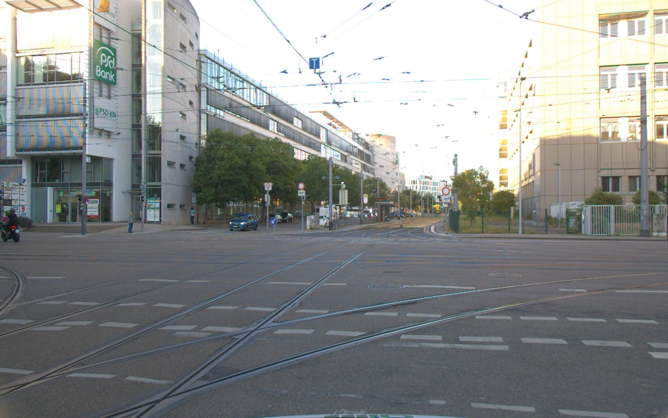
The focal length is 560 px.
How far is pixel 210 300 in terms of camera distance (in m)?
10.4

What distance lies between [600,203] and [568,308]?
35.2m

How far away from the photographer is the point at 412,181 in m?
69.0

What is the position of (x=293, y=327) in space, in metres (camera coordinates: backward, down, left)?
(-7.92, 1.64, 0.64)

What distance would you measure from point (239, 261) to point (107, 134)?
44067 mm

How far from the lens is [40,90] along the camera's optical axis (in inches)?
2230

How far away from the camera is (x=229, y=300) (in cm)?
1067

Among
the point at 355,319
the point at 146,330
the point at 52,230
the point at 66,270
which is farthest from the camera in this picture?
the point at 52,230

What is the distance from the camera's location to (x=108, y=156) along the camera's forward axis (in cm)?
5753

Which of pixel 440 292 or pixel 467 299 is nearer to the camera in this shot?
pixel 467 299

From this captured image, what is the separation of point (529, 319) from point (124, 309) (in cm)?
657

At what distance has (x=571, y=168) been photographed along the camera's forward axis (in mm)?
53458

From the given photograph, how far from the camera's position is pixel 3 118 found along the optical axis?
199ft

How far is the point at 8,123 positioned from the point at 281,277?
191ft

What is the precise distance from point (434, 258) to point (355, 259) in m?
3.03

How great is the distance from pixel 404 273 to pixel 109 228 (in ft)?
142

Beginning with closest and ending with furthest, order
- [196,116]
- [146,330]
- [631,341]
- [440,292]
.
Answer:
[631,341] < [146,330] < [440,292] < [196,116]

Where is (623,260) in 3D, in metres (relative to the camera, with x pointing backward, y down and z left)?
(-19.68, 1.82, -9.96)

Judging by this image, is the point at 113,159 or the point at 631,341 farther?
the point at 113,159

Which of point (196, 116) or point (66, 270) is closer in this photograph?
point (66, 270)

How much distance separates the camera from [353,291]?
37.9ft

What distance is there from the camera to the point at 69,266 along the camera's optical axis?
1723cm

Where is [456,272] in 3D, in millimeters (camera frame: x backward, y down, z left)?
(-15366, 1748, -3218)
